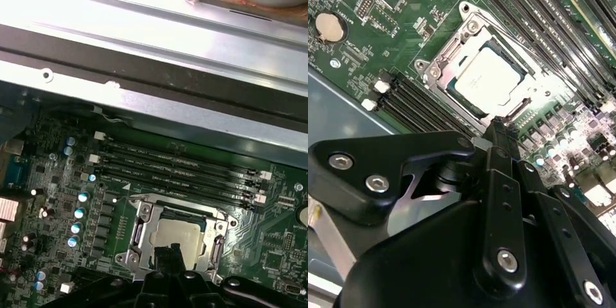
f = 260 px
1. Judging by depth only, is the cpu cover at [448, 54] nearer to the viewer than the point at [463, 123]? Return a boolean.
True
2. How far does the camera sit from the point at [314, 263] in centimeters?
11.7 cm
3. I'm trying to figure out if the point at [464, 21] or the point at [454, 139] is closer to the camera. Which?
The point at [454, 139]
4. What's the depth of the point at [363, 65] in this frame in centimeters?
21.3 cm
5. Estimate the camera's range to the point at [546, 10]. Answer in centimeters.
17.8 cm
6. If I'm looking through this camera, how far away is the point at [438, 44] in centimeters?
20.0 cm
